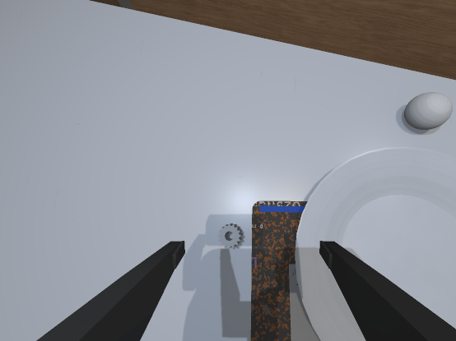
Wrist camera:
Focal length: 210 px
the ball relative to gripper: right 7 inches, up 4 inches, forward 4 inches
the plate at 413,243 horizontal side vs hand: right
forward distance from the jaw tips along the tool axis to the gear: 3 inches
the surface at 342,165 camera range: 8 inches
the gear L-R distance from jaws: left 1 inch
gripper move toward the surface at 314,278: right 2 inches, down 3 inches, forward 3 inches
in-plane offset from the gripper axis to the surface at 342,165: right 4 inches, up 1 inch
